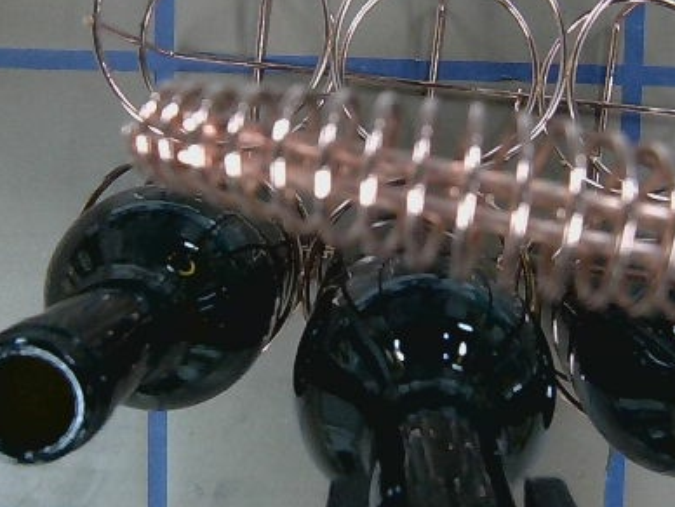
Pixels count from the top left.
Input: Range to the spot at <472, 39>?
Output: 0.396m
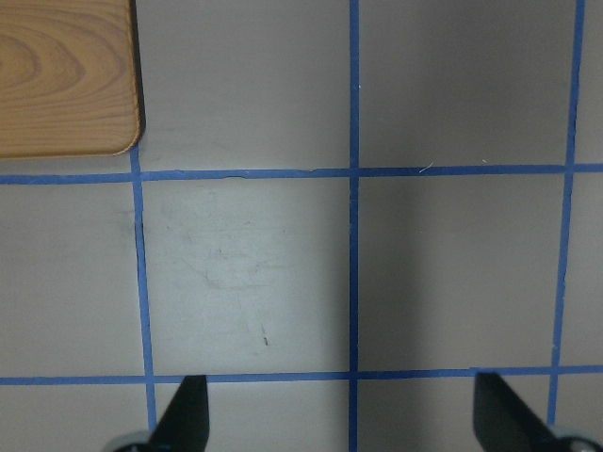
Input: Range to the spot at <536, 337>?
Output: 0.513m
